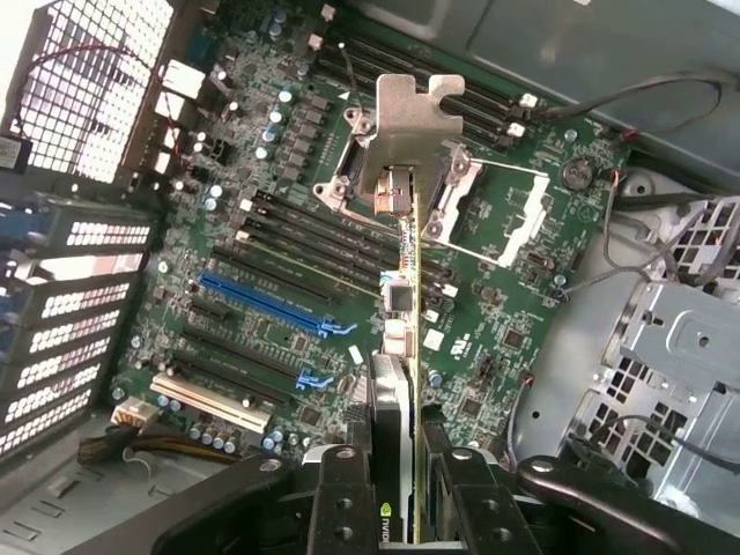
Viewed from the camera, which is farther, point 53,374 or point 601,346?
point 601,346

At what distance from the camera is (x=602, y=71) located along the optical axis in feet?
0.849

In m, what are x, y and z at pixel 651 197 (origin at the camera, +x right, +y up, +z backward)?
(0.208, 0.063, -0.332)

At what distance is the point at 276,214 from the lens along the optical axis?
317 millimetres

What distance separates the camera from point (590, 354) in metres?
0.348

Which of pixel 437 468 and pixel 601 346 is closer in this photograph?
pixel 437 468

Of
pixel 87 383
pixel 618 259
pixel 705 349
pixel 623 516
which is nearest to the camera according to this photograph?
pixel 623 516

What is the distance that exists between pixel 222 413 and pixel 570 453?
236 millimetres

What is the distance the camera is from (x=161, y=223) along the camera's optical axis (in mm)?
323

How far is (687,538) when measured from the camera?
0.076 metres

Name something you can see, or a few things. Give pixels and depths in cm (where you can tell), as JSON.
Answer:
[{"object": "processor socket", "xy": [461, 190], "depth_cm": 30.9}, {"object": "gpu", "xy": [401, 288]}]

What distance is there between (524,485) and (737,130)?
0.277 m

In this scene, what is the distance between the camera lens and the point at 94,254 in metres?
0.258

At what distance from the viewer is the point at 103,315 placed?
0.296m

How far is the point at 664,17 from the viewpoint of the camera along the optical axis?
198 millimetres

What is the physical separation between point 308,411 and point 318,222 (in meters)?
0.137

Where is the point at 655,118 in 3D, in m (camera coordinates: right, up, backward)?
(0.182, 0.105, -0.285)

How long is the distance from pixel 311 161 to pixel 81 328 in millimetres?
182
